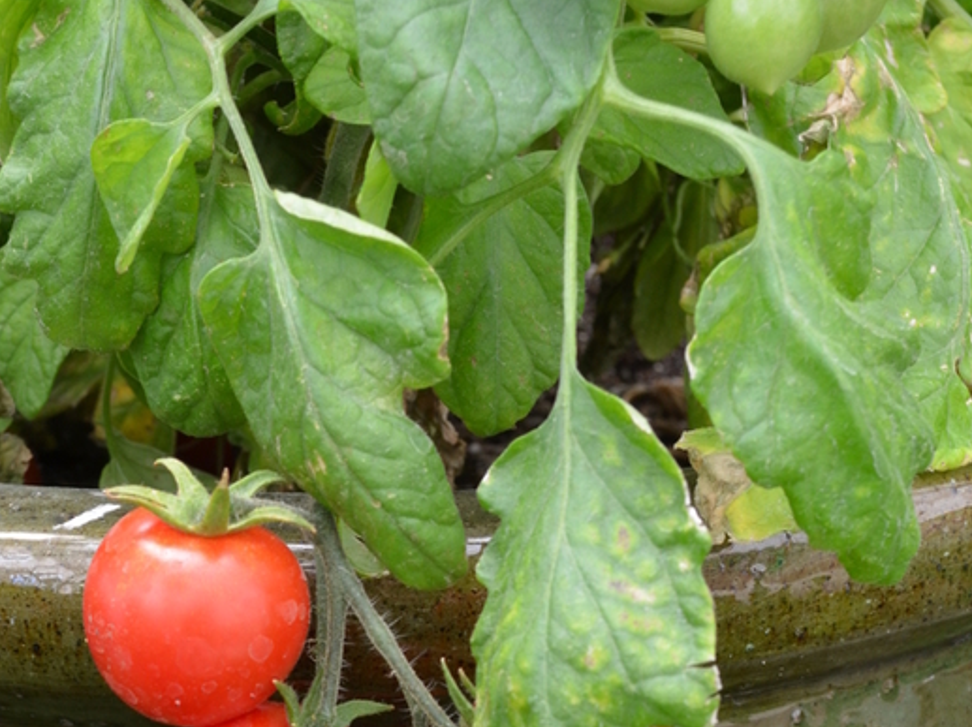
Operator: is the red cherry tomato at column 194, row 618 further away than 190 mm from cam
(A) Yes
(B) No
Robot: A
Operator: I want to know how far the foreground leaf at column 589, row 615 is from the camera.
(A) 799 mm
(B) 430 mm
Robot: B
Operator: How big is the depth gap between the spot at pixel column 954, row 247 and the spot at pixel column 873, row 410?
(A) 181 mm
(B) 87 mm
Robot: B
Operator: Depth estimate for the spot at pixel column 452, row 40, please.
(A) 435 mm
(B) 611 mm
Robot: A
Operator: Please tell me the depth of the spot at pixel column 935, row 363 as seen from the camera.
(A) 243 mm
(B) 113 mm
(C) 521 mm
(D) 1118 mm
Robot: C
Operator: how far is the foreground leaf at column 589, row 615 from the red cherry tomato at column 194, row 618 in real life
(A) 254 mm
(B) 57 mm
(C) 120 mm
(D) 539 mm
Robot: B
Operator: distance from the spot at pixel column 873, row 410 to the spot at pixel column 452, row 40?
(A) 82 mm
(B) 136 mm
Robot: A
